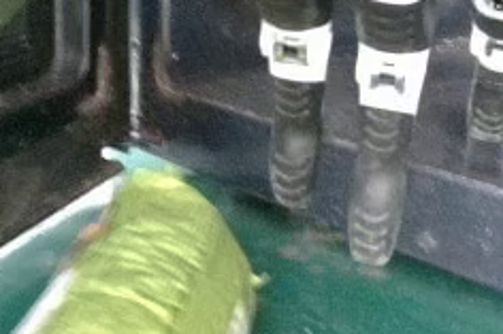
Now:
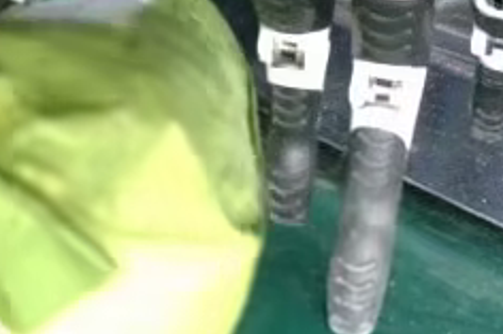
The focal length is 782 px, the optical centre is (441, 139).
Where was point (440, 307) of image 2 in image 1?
out of view
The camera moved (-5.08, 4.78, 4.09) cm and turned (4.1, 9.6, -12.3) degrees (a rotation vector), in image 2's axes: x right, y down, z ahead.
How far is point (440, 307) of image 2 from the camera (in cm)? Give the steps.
Same point in image 1: out of view, so can't triangulate
Depth by eye ≈ 17.4 cm
